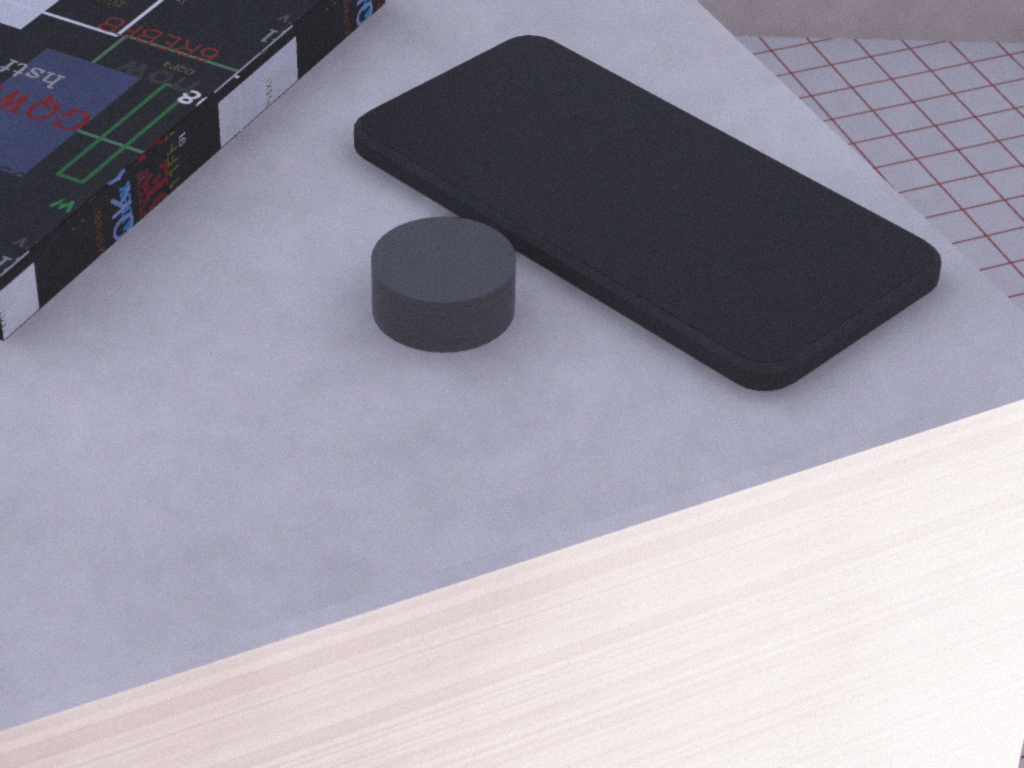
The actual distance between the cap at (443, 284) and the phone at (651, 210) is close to 3 inches.
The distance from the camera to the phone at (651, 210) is 26 inches.
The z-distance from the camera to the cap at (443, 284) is 25 inches.
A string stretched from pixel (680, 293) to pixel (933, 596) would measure 4 inches.
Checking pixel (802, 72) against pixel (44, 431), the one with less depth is pixel (44, 431).
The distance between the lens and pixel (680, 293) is 25 inches.
